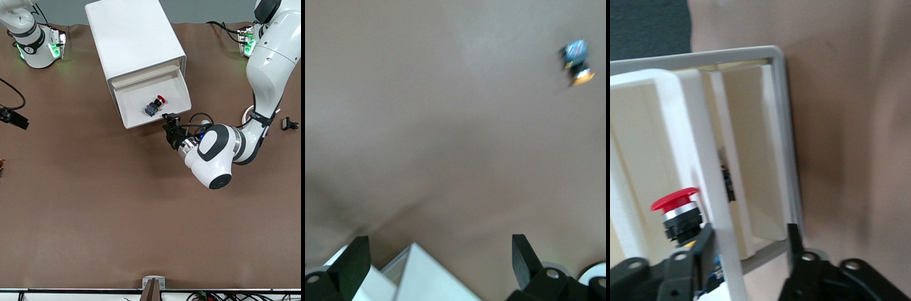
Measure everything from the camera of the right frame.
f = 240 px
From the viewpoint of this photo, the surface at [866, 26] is 19.5 centimetres away.
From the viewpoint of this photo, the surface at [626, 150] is 25.2 centimetres away.
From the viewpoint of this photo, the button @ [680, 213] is 16.5 centimetres away.
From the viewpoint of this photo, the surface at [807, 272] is 10.3 centimetres away.
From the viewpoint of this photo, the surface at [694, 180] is 17.9 centimetres away.
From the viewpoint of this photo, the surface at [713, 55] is 25.8 centimetres away.
